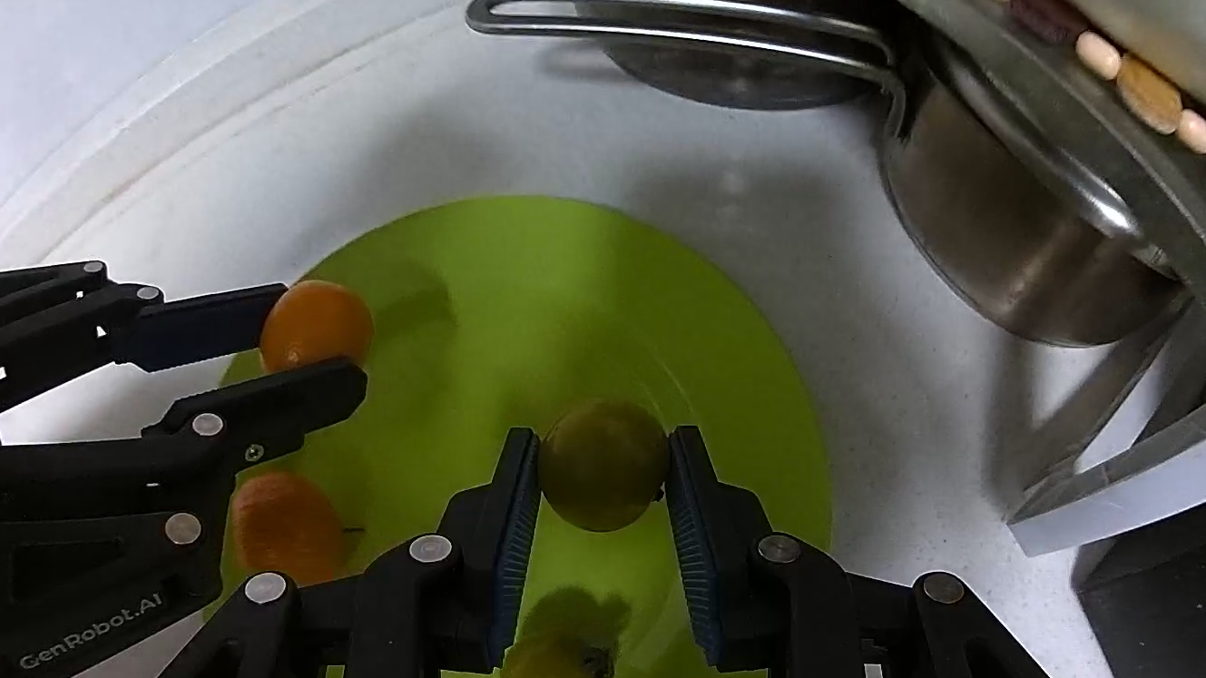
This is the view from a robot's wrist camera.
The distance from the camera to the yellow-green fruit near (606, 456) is 4.2 in.
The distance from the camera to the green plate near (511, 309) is 7.8 in.
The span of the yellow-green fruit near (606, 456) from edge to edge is 1.0 in.
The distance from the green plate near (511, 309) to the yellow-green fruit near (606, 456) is 3.9 in.
